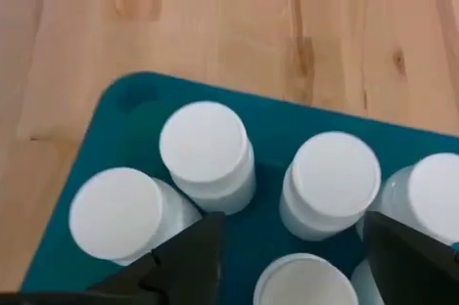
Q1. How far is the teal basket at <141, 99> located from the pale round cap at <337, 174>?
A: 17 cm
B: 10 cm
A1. B

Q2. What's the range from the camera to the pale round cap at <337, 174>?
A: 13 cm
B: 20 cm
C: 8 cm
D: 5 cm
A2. A

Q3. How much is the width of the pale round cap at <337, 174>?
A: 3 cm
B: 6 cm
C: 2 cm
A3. A

